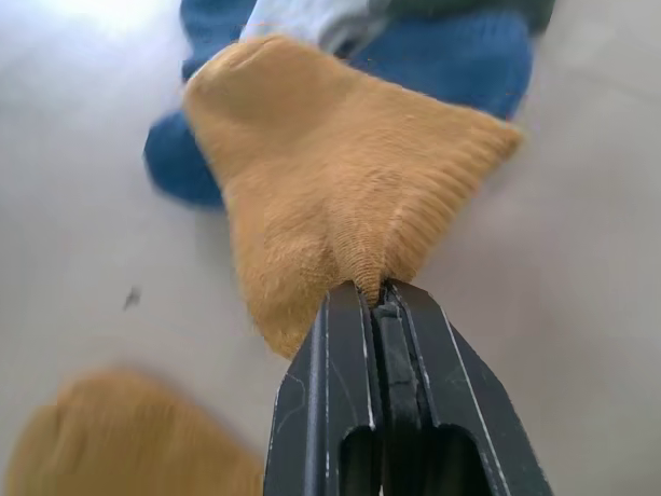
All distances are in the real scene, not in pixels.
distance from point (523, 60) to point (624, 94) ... 47 millimeters
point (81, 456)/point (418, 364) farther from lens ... Point (81, 456)
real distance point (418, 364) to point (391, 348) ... 5 millimeters
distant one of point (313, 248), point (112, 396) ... Point (112, 396)
